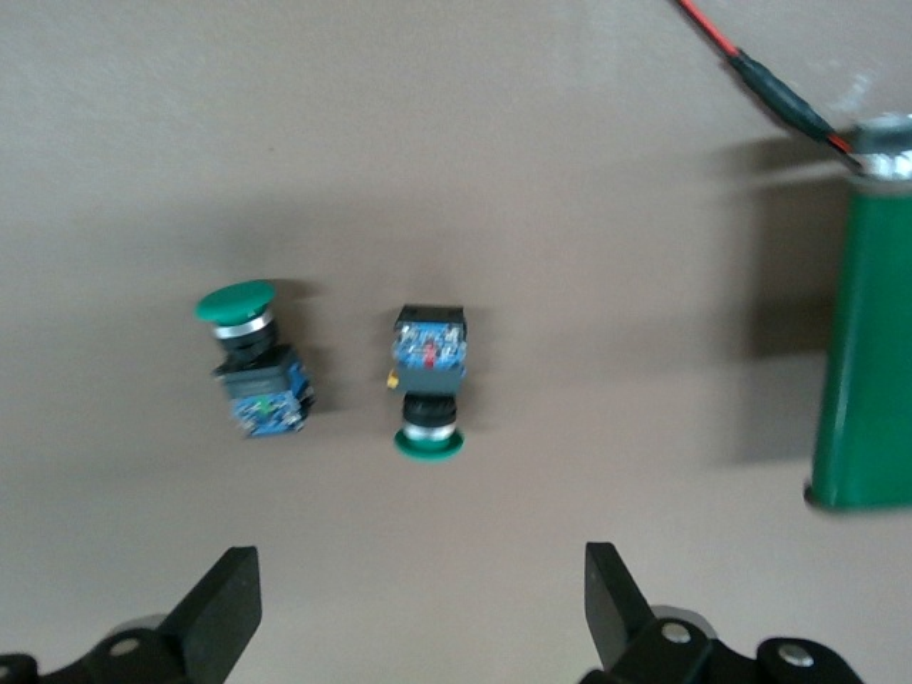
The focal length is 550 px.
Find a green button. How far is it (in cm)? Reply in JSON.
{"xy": [232, 305], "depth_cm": 26.4}
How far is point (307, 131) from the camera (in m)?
0.259
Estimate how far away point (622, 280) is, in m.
0.287
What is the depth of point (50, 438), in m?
0.326
